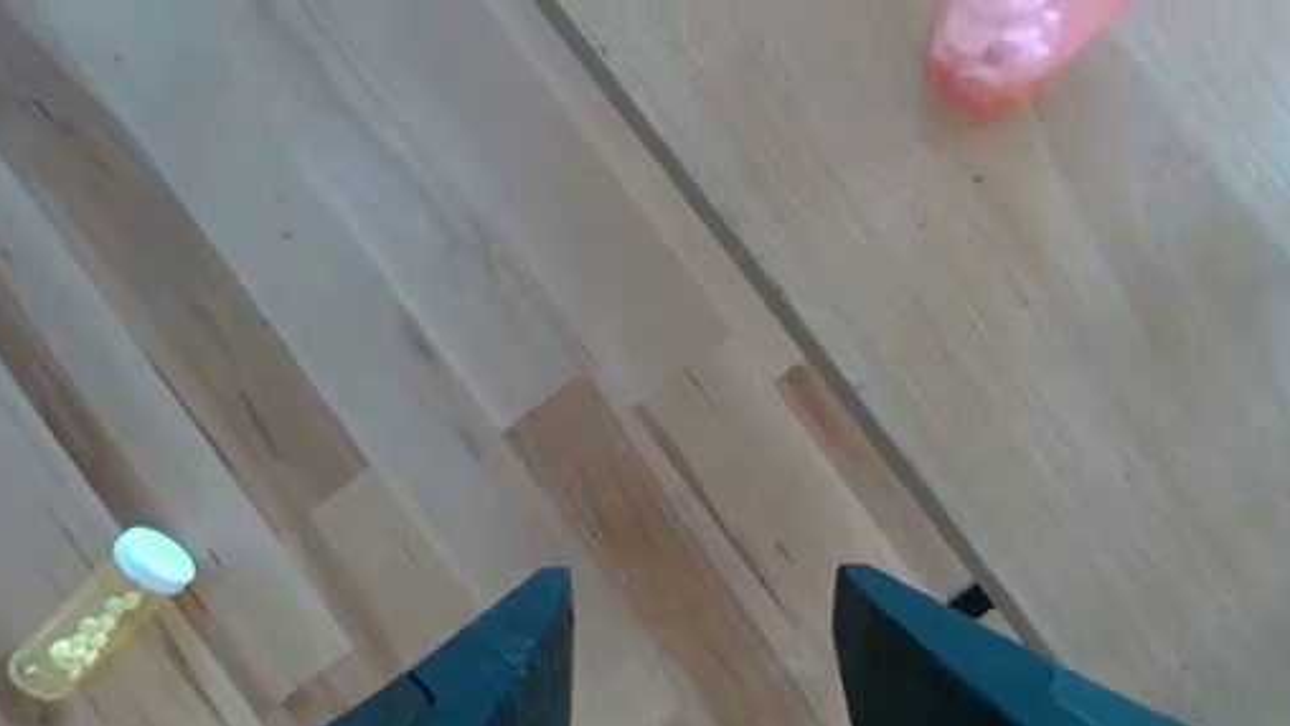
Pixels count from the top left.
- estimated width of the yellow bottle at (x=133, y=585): 1 inch
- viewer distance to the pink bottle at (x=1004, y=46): 6 inches
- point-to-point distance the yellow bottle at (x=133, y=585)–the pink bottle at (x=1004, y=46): 12 inches
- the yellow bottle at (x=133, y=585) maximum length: 3 inches
